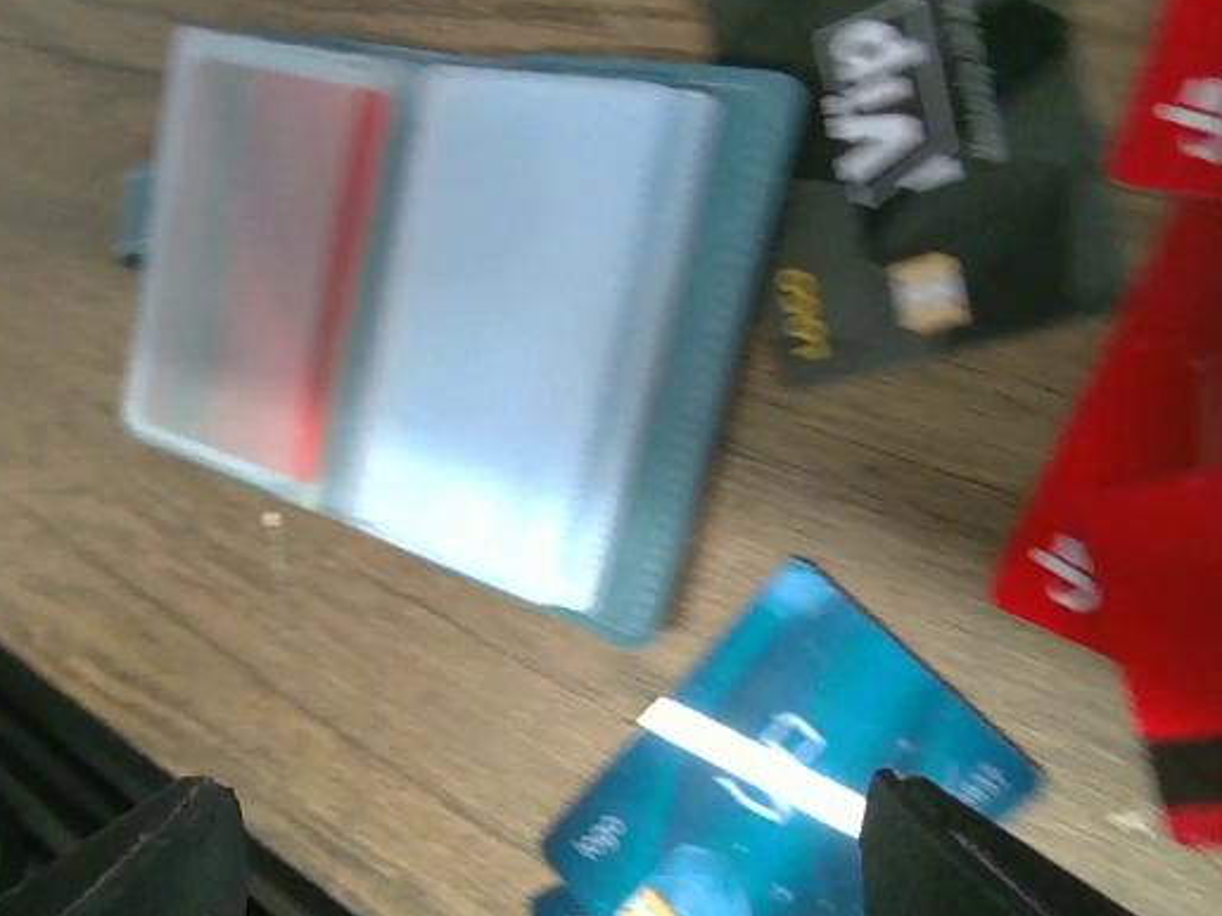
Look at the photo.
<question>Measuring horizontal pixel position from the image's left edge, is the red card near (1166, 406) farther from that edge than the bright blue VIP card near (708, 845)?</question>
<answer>yes</answer>
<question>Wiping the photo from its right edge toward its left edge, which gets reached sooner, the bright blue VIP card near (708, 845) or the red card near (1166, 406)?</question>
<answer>the red card</answer>
